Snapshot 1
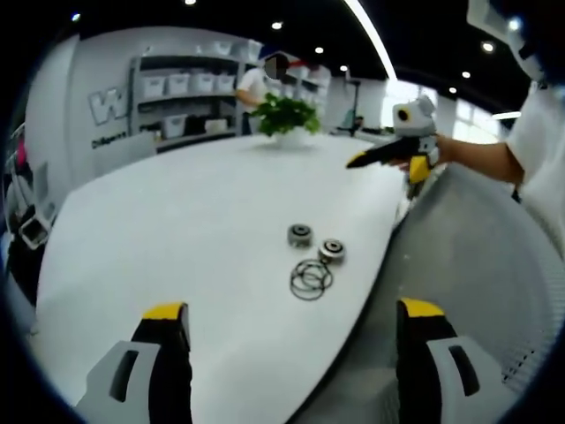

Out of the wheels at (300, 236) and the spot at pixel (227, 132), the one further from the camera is the spot at pixel (227, 132).
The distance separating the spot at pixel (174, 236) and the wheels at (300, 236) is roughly 22.2 cm.
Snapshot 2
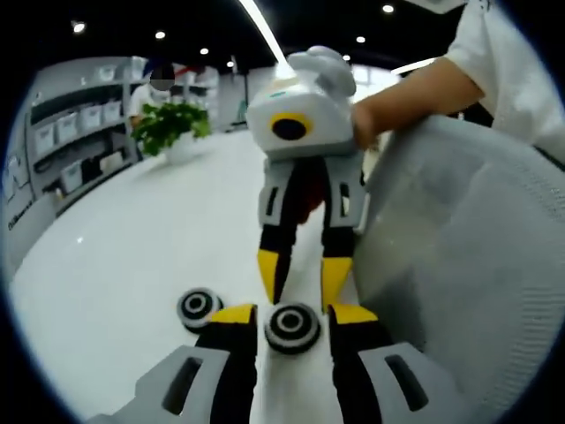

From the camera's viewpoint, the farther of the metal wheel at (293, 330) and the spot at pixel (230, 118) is the spot at pixel (230, 118).
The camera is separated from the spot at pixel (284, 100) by 9.7 cm.
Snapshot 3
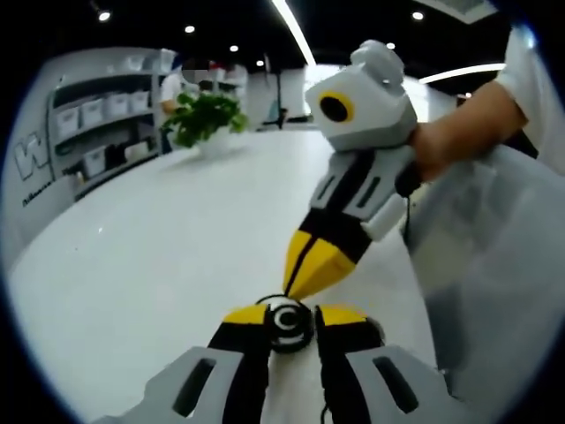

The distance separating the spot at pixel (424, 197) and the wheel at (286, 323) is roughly 26.1 cm.
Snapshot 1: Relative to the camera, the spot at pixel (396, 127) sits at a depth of 27.7 cm.
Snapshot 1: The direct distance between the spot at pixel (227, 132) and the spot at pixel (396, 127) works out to 260.9 cm.
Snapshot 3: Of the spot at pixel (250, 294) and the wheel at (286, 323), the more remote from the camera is the spot at pixel (250, 294).
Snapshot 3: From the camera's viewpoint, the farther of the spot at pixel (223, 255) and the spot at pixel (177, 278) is the spot at pixel (223, 255).
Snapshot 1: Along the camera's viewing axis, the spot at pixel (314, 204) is 41.8 cm out.
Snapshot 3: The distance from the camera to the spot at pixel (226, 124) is 65.5 cm.
